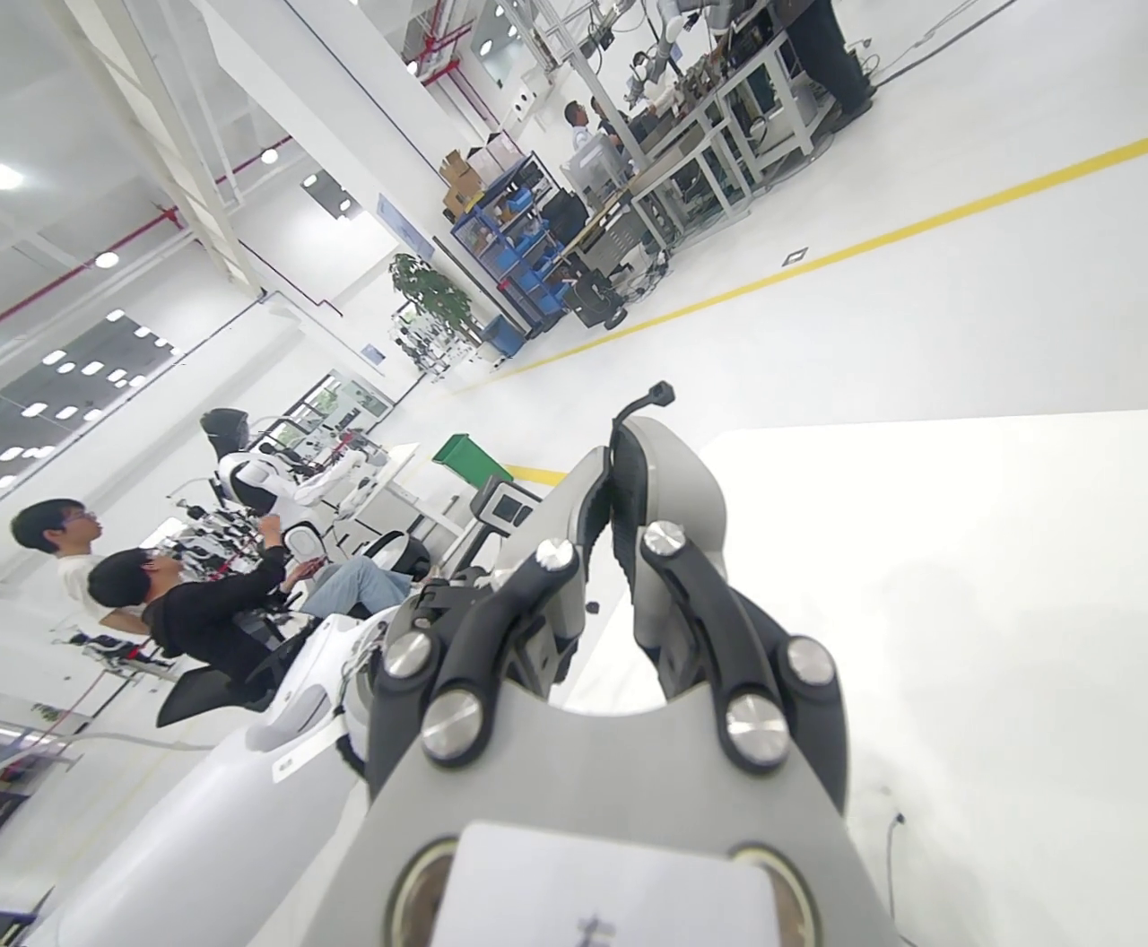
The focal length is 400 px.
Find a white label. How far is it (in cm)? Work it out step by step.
Location: (520, 886)
Edge pixels: (447, 884), (770, 884)
Size in the image = 770 - 447 = 323 px
Actual size ≈ 3.6 cm
Distance = focal length × actual size / size in the image = 400 × 3.6 / 323 = 4.5 cm
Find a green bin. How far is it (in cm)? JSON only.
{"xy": [460, 452], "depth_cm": 250.0}
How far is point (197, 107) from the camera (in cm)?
438.2
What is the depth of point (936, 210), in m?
1.732
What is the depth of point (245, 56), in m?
3.765
